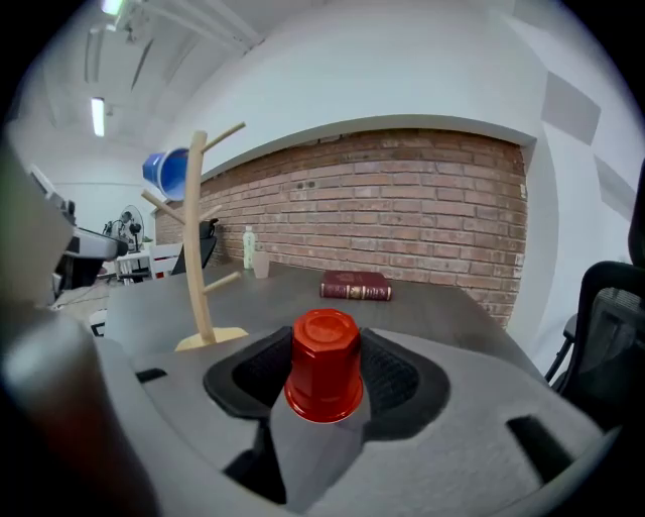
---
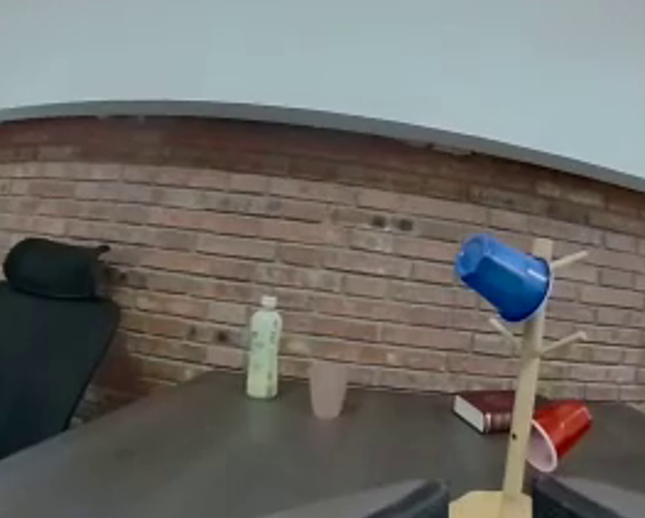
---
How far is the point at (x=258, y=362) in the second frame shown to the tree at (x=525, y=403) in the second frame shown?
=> 62.0 centimetres
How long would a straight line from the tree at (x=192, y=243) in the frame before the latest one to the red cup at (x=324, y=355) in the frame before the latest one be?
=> 19.9 centimetres
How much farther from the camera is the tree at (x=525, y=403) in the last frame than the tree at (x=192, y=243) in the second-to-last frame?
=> 16.3 centimetres
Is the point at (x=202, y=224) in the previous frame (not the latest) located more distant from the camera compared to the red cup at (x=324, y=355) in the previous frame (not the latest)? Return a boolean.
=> True
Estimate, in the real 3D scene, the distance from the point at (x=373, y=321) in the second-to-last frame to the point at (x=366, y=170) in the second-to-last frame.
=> 62.6 centimetres
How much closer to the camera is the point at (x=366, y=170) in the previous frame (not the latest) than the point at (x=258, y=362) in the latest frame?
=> 19.9 centimetres
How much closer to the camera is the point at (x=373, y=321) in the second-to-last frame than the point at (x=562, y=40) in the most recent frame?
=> 47.5 centimetres
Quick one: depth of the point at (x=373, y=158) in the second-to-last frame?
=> 61.2 centimetres
